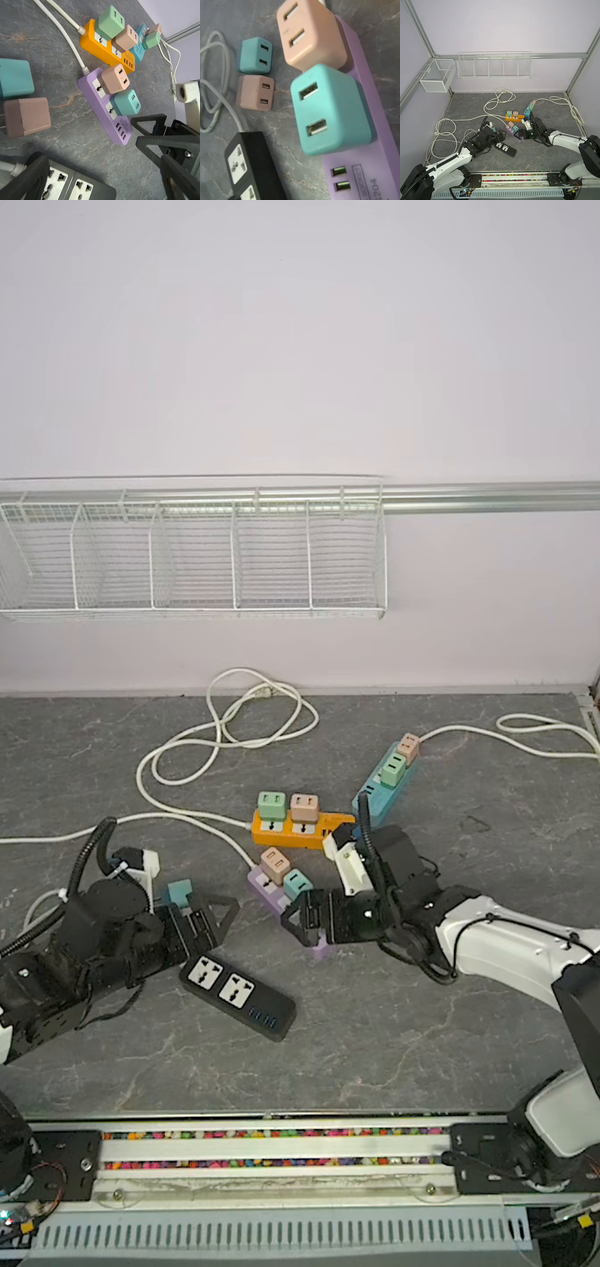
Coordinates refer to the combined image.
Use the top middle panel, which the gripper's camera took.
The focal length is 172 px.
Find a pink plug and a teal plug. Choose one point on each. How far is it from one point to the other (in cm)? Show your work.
Pink plug: pixel (307, 29), depth: about 9.6 cm
Teal plug: pixel (329, 108), depth: about 8.3 cm
Difference in the image plane: about 4.3 cm
Depth difference = 9.6 - 8.3 = 1.3 cm
Total distance = sqrt(difference in the image plane^2 + depth difference^2) = sqrt(4.3^2 + 1.3^2) = 4.5 cm
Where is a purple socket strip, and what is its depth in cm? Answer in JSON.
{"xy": [380, 198], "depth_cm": 10.6}
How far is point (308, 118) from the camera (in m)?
0.089
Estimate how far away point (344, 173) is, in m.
0.122
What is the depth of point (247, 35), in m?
0.283
